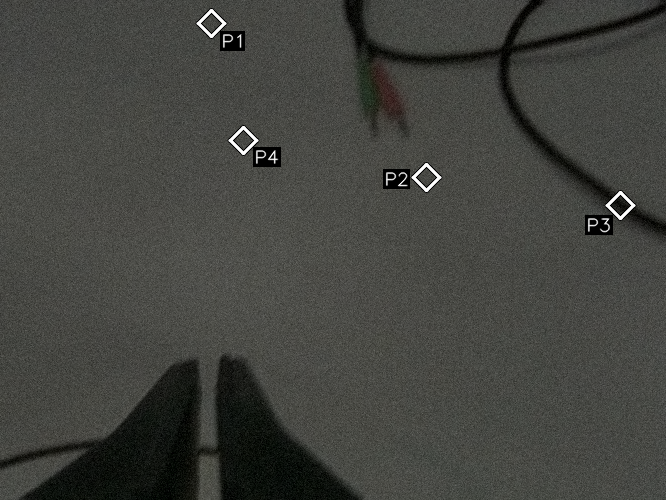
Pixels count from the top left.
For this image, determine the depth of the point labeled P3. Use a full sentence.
Looking through the camera, the point labeled P3 is about 35.0 centimetres away.
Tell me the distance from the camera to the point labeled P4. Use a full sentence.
The point labeled P4 lies at roughly 46.3 centimetres from the camera.
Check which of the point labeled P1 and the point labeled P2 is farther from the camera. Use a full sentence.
Between the point labeled P1 and the point labeled P2, the object deeper in the scene is the point labeled P1.
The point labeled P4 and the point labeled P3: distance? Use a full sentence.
distance from the point labeled P4 to the point labeled P3 is roughly 21.0 centimetres
